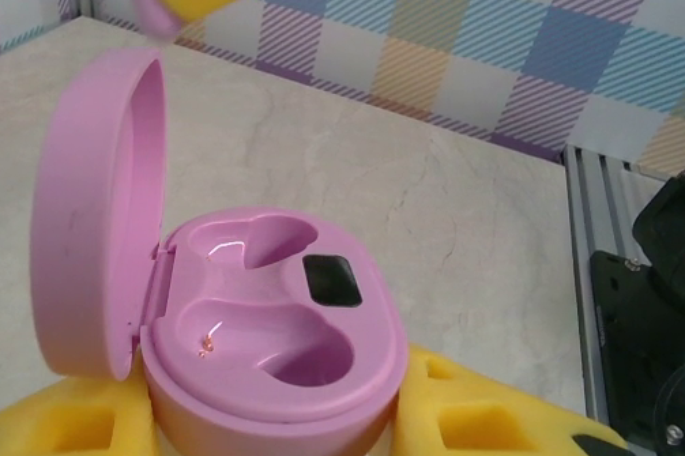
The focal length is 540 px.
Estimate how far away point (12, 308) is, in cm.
39.3
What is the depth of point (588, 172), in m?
0.65
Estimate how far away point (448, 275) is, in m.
0.48
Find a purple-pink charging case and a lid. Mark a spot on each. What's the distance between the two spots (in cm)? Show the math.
Purple-pink charging case: at (274, 384), depth ≈ 6.7 cm
Lid: at (98, 191), depth ≈ 5.3 cm
Offset in the image plane ≈ 3.0 cm
Depth offset = 6.7 - 5.3 = 1.4 cm
Straight-line distance = sqrt(offset in the image plane^2 + depth offset^2) = sqrt(3.0^2 + 1.4^2) = 3.3 cm
